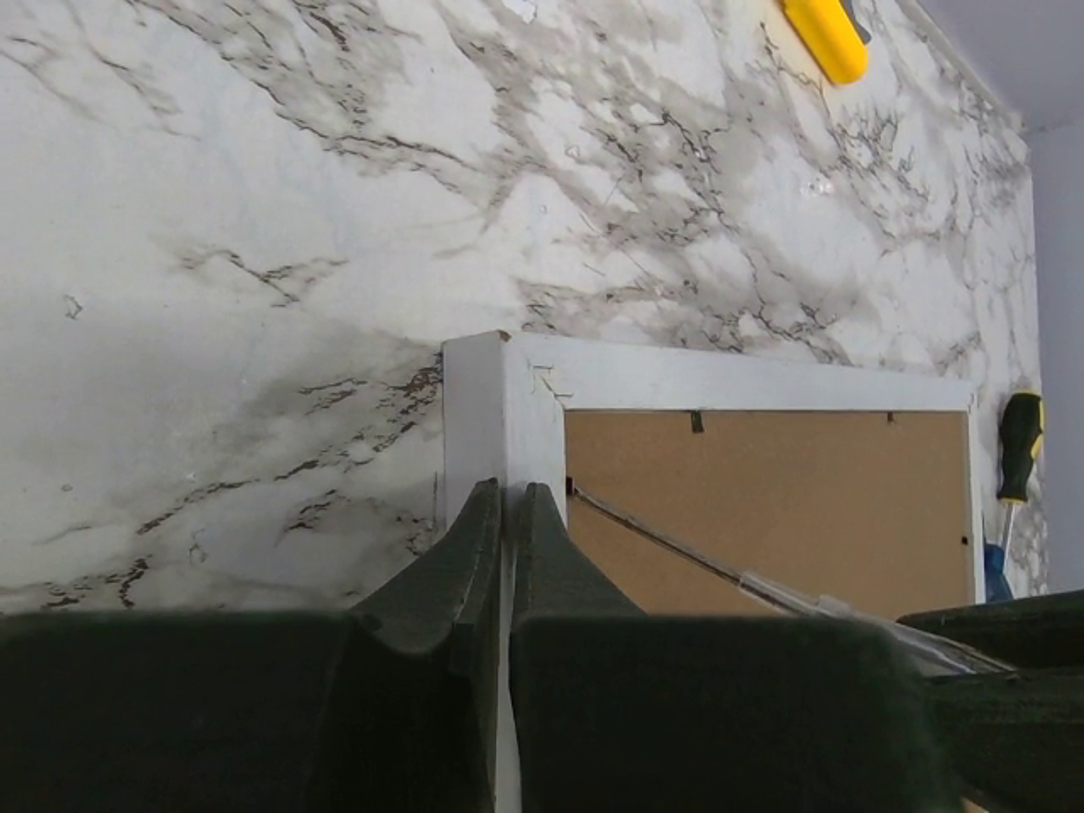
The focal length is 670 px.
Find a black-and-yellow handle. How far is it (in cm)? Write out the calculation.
Position in the image: (1022, 419)
Opposite edges: (1015, 502), (1025, 392)
Span in the image = √((1025 − 1015)² + (502 − 392)²) = 110 px
Physical span ≈ 8.1 cm
Distance = focal length × physical span / span in the image = 670 × 8.1 / 110 = 49.3 cm
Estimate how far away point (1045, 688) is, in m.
0.101
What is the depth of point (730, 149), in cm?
26.1
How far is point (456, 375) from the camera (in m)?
0.161
